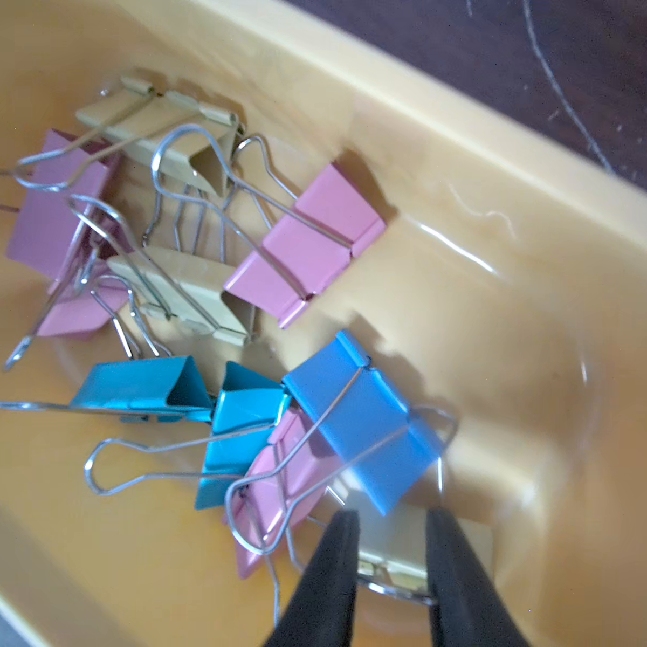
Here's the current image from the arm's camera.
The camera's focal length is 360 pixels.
Report the horizontal and vertical correction that brings the gripper in line with the half-hidden yellow clip at pixel x=394, y=546. Give it in centimetres. Format: JSON Positive means left and down.
Answer:
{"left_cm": -0.5, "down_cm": 2.3}
What is the projected distance from the fingertips to the half-hidden yellow clip at pixel x=394, y=546 along the approach direction? Give it in centimetres. Format: JSON
Answer:
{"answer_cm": 1.2}
